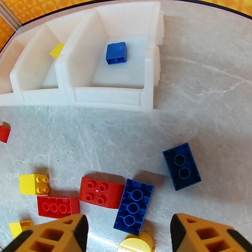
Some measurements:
Query: The distance from the gripper fingertips to the blue lego at (133, 206) is what? Tell me briefly.
Result: The gap between the jaw tips and the blue lego at (133, 206) is about 95 millimetres.
